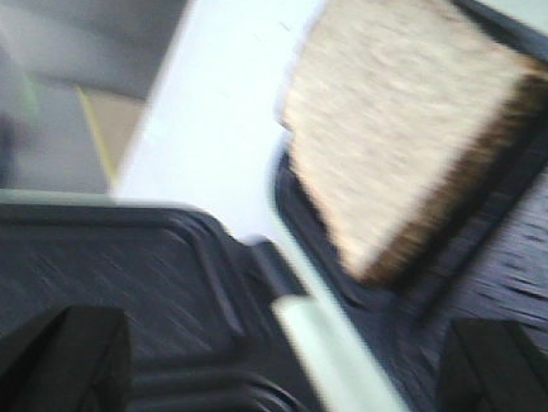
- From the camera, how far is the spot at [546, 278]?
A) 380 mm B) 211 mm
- B) 211 mm
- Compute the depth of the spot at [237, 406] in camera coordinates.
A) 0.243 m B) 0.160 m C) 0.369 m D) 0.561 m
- A) 0.243 m
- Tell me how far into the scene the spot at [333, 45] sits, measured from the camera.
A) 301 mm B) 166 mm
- A) 301 mm
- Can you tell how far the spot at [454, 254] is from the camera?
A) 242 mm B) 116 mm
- A) 242 mm
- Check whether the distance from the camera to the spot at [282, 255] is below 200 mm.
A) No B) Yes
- A) No
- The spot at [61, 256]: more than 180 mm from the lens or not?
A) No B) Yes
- B) Yes
